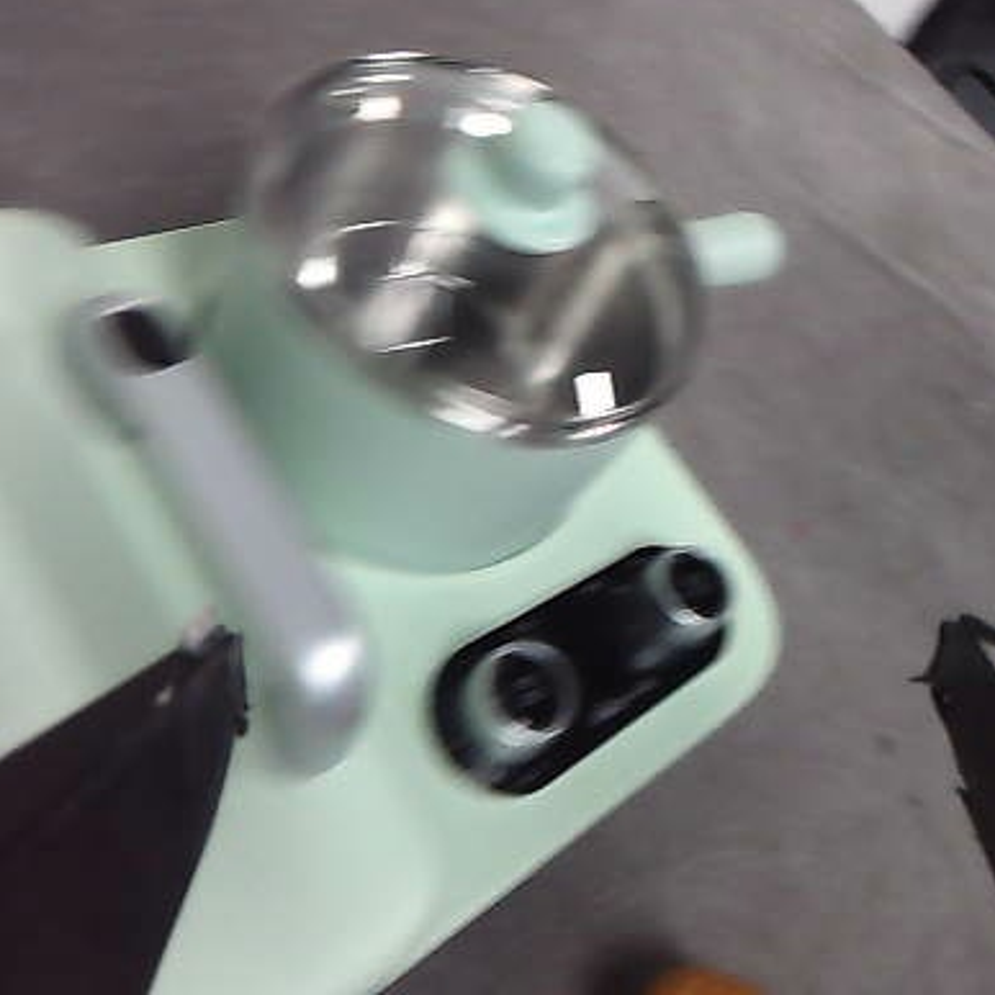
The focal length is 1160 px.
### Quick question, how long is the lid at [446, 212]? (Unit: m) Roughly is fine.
0.15 m

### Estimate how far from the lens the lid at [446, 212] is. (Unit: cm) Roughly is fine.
37 cm

